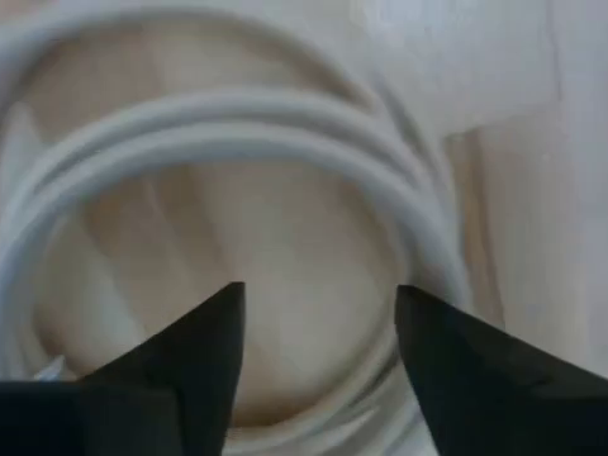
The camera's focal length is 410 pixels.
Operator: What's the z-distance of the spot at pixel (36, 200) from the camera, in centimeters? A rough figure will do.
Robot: The camera is 10 cm from the spot at pixel (36, 200).
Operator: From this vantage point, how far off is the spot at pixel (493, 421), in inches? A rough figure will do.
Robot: I'd estimate 3 in.
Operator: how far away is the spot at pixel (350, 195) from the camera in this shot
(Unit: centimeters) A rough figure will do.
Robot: Somewhere near 11 cm.
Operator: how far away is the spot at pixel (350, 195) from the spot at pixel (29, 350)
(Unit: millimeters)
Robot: Approximately 103 mm.
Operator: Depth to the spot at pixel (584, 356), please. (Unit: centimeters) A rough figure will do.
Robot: Its depth is about 13 cm.
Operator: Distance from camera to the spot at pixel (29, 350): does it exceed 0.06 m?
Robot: yes
